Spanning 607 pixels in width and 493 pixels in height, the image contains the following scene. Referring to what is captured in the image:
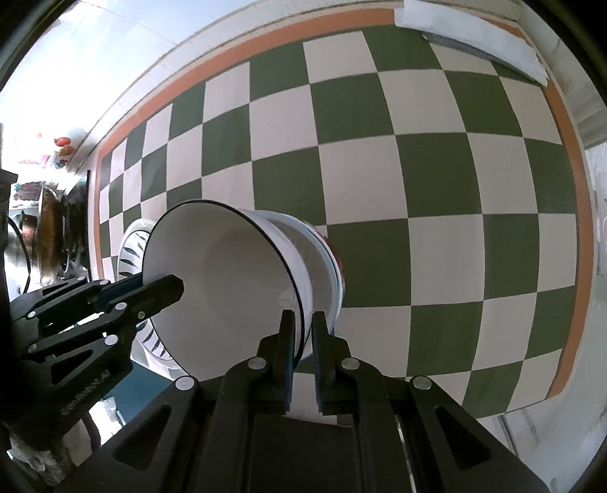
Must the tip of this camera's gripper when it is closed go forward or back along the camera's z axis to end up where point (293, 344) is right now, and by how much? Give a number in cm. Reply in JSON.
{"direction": "back", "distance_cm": 3.4}

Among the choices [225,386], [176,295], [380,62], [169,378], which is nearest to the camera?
[225,386]

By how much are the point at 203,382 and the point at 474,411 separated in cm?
28.3

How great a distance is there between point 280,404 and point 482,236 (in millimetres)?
198

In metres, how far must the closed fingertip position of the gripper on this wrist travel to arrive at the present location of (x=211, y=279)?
0.072

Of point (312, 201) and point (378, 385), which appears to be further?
point (312, 201)

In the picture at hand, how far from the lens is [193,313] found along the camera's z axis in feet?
0.495

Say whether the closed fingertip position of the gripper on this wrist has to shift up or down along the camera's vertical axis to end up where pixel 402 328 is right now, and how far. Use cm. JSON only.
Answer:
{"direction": "down", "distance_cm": 3.0}

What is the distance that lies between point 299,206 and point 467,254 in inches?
6.24

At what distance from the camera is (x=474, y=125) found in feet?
0.477

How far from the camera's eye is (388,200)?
0.607ft

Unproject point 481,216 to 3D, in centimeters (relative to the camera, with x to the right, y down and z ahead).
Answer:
(15.5, -3.3, 15.7)

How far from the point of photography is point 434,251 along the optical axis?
0.176m

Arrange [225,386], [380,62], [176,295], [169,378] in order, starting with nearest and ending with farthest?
[225,386], [176,295], [380,62], [169,378]

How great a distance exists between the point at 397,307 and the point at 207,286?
15.6cm

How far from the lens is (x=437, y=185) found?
0.552 feet

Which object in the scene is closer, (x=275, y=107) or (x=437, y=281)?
(x=437, y=281)

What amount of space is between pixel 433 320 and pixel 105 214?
22.94 inches

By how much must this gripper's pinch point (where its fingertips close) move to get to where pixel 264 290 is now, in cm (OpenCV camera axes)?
(-2.6, -1.4, 2.1)

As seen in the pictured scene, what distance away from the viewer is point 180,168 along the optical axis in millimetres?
263

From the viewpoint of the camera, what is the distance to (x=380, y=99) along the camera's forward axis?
17.3 cm

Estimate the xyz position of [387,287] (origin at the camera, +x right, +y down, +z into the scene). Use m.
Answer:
(0.074, 0.027, 0.194)

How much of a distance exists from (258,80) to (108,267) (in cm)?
45.4

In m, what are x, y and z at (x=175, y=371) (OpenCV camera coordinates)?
(-0.211, 0.192, 0.314)

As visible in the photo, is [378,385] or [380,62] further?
[380,62]

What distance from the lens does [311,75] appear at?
19.1 cm

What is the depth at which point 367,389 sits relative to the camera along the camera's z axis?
62 millimetres
